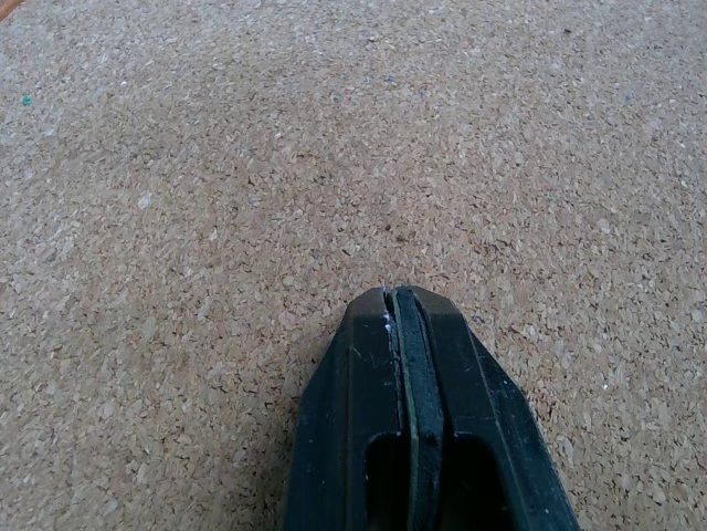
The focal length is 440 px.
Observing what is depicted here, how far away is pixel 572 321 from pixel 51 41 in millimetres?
198

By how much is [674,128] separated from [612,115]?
1.9 cm

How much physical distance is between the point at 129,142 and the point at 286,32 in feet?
0.228

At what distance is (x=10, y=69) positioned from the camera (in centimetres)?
15.1

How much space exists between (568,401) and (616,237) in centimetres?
4.9

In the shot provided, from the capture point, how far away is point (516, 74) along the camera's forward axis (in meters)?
0.147

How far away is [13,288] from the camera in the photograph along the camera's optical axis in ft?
0.364

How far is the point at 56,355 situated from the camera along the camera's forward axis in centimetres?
10.3

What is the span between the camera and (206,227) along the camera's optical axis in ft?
0.391

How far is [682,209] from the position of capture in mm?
120

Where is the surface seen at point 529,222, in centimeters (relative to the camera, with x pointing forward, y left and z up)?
(11.9, -4.8, 1.2)

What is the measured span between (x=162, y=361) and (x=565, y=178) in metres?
0.119

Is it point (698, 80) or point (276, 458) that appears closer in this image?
point (276, 458)

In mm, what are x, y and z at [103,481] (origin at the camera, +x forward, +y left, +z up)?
(90, 53, -45)

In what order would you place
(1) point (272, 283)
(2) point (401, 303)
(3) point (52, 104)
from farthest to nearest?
(3) point (52, 104) → (1) point (272, 283) → (2) point (401, 303)

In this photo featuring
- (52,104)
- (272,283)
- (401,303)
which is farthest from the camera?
(52,104)

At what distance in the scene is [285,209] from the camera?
0.398ft

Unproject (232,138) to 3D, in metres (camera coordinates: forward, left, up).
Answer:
(0.134, 0.038, 0.040)

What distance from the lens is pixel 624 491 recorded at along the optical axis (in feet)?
0.290

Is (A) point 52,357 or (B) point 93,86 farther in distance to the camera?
(B) point 93,86

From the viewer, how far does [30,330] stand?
4.16 inches

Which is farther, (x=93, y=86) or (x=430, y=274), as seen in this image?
(x=93, y=86)
